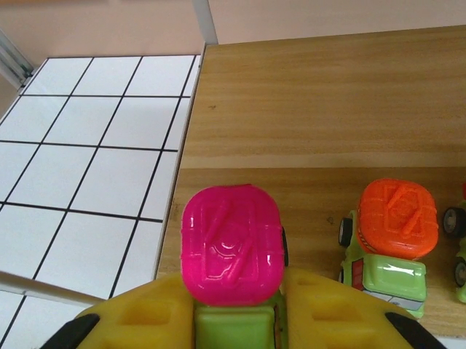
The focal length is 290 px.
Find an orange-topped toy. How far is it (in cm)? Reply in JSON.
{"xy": [392, 230], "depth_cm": 10.1}
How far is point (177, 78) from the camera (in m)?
0.460
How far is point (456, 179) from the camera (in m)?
0.142
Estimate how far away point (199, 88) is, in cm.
20.4
